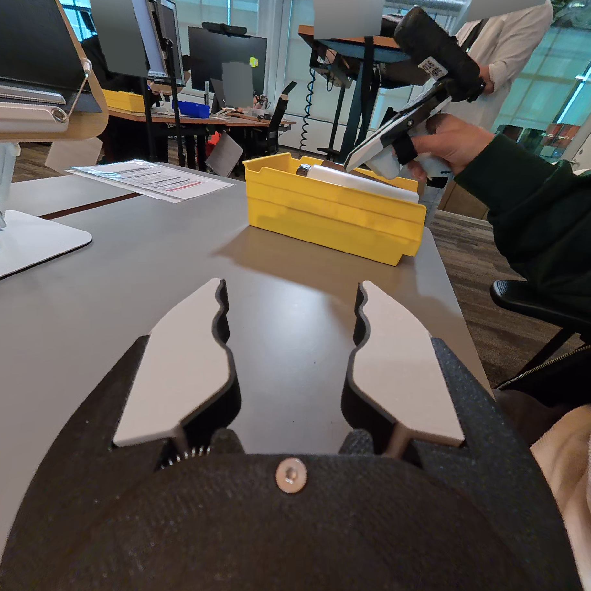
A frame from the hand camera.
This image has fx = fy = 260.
Find out if the yellow bin at (331,219) is farther than 70 cm from the camera
Nope.
Find out if point (453,7) is farther than 280 cm from the camera
Yep.
Find out if the worktop at (154,256) is farther than 20 cm from the camera
Yep.
Find out if point (488,371) is farther than 300 cm from the camera
Nope.
Find out if point (26,251) is farther than 10 cm from the camera
Yep.
Find out if point (247,172) is farther than 30 cm from the camera
Yep.
Looking at this photo, what's the depth of point (406,338)? Answer in a sentence.
The image puts point (406,338) at a depth of 8.7 cm.
Tell me how far into the scene point (394,206) sits, measured from the camera. Answer in a sentence.
Point (394,206) lies at roughly 36.8 cm from the camera.
